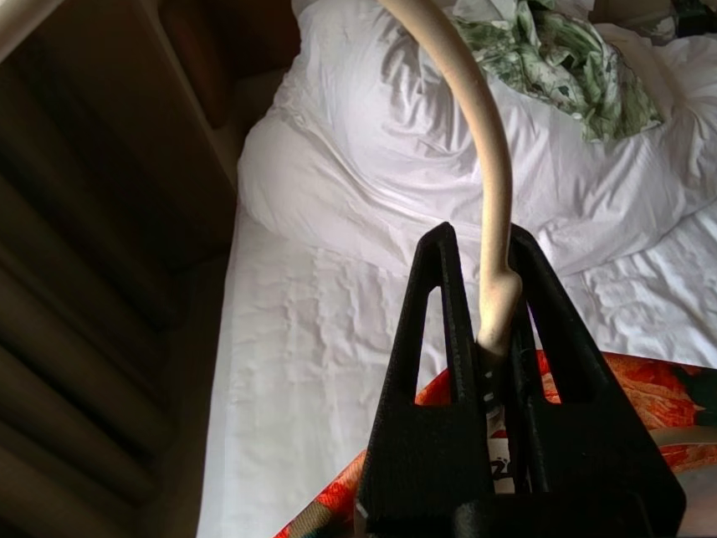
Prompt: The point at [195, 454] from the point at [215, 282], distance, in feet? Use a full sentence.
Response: The point at [195, 454] and the point at [215, 282] sit about 2.4 feet from each other.

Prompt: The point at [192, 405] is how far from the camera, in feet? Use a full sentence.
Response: In camera coordinates, the point at [192, 405] has a depth of 5.8 feet.

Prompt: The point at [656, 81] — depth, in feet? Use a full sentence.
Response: Relative to the camera, the point at [656, 81] sits at a depth of 3.2 feet.

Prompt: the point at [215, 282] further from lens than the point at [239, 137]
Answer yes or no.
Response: Yes.

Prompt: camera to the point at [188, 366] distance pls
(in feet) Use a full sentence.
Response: Judging by eye, the point at [188, 366] is 6.2 feet from the camera.

